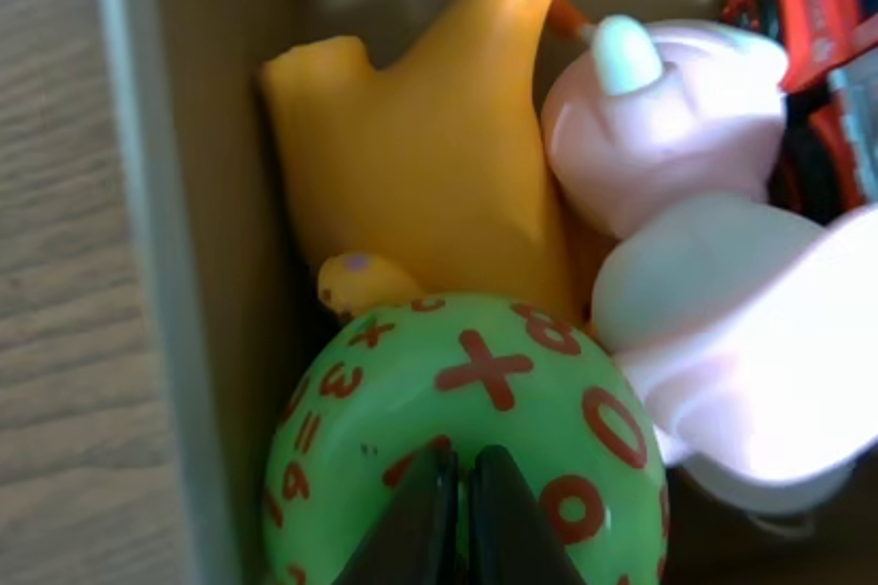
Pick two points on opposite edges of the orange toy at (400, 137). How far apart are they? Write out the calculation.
Real size ≈ 5.4 cm
Edge pixels: (278, 140), (538, 134)
Apparent size = √((538 − 278)² + (140 − 134)²) = 260 px
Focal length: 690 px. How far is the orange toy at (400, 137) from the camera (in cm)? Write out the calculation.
Distance from the camera = focal length × real size ÷ apparent size = 690 × 5.4 ÷ 260 = 14.3 cm
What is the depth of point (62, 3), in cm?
20.9
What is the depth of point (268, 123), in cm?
14.8
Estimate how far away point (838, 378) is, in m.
0.115
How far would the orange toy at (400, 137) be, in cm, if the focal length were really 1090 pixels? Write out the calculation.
Distance from the camera = focal length × real size ÷ apparent size = 1090 × 5.4 ÷ 260 = 22.6 cm
